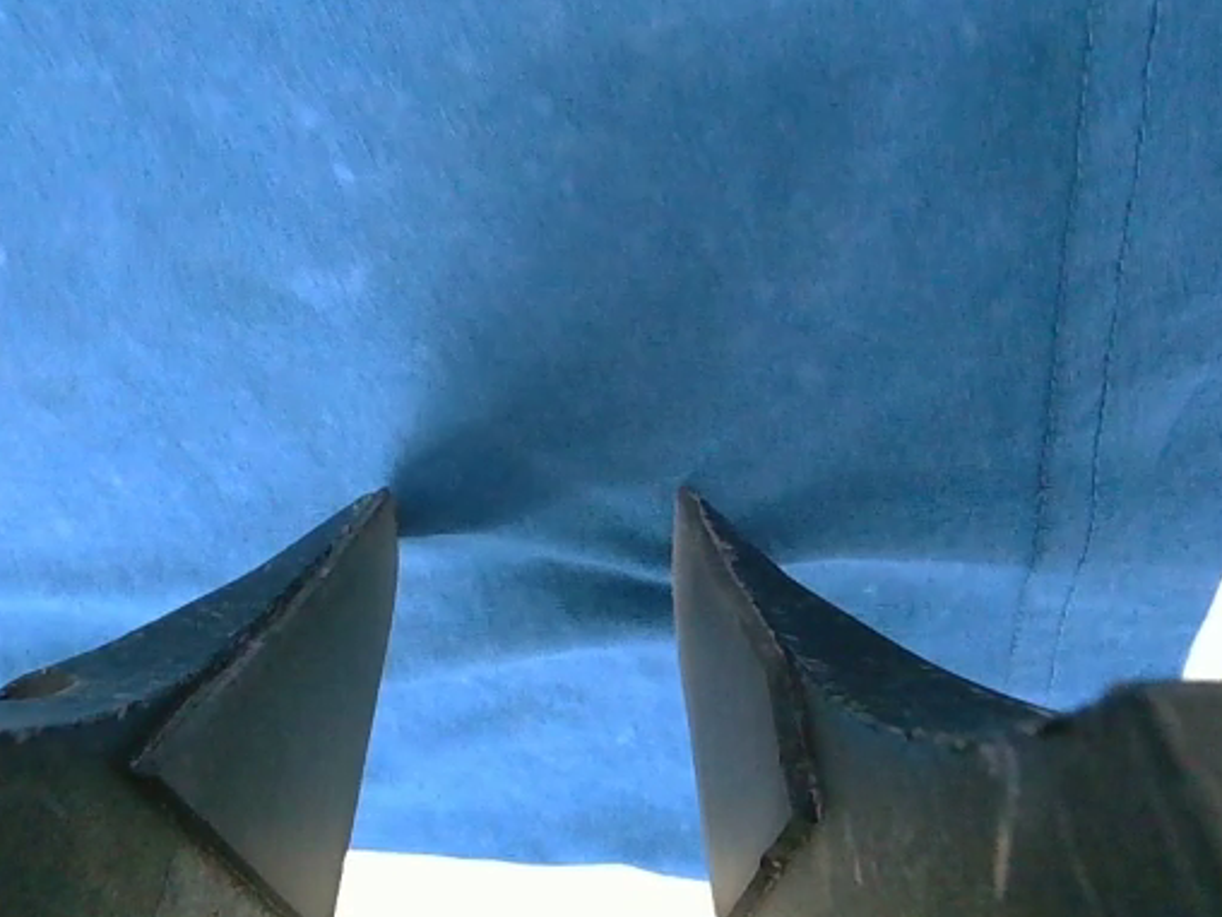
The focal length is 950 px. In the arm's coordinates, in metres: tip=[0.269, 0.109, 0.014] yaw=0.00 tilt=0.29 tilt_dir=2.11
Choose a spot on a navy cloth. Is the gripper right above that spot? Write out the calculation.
Navy cloth: at (843, 181)
Going straight down, the gripper lands at: (535, 509)
Offset right in the image ≈ 0.040 m
Offset up in the image ≈ 0.055 m
Image right, in the arm's axes = (cos(yaw), sin(yaw)) = (cos(0.00), sin(0.00)) = (1.000, 0.000)
Image up, in the arm's axes = (-sin(yaw), cos(yaw)) = (0.000, 1.000)
Move = offset right × image right + offset up × image up = 0.040 × (1.000, 0.000) + 0.055 × (0.000, 1.000) = (0.040, 0.055) m
Target = tip + move = (0.269, 0.109) + (0.040, 0.055) = (0.309, 0.164) m
Length of the move = √(0.040² + 0.055²) = 0.068 m
Lined up (within 0.02 m)? 0.068 ≥ 0.02, so no
